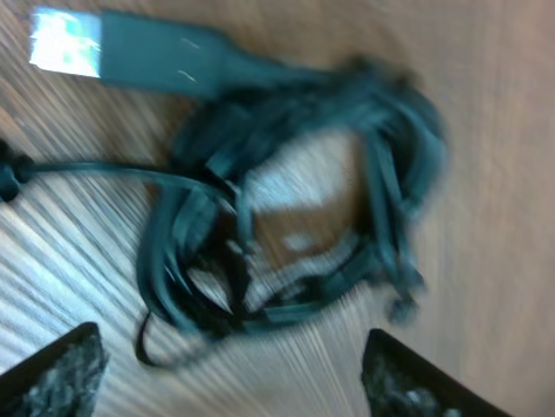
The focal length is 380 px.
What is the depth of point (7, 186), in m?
0.09
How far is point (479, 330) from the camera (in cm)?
23.2
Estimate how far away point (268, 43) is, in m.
0.10
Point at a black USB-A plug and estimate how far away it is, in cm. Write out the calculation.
Pixel: (157, 54)
Opposite edges: (33, 34), (301, 80)
Apparent size = √((301 - 33)² + (80 - 34)²) = 272 px
Physical size ≈ 6.3 cm
Distance = focal length × physical size / apparent size = 380 × 6.3 / 272 = 8.8 cm
